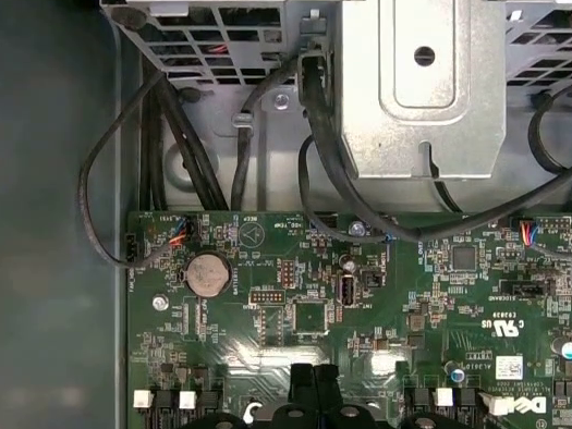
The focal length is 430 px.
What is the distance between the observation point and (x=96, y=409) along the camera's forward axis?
0.601 ft

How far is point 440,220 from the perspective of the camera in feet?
0.673

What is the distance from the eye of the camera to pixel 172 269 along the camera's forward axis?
20.9cm

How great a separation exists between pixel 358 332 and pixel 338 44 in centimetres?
13.4

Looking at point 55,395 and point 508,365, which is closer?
point 55,395

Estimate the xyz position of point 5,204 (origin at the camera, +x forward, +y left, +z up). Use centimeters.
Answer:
(12.3, 8.0, 0.3)

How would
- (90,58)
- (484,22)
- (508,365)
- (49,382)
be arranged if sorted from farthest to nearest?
(508,365) → (90,58) → (49,382) → (484,22)

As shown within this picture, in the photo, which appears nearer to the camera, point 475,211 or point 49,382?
point 49,382

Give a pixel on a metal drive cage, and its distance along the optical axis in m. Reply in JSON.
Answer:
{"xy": [423, 58], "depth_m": 0.127}

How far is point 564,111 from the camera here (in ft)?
0.724

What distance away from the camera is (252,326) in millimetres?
208

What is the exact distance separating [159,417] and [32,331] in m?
0.092

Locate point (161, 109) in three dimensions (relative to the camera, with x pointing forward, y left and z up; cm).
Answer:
(21.7, 6.2, 5.3)

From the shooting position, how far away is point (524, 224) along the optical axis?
189 millimetres

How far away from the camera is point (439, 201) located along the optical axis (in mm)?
219

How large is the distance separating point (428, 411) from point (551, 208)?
118mm

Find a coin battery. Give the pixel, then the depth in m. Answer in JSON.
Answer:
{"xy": [206, 271], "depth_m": 0.202}

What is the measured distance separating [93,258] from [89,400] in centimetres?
5.8

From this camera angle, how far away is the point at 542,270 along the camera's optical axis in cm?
20.4
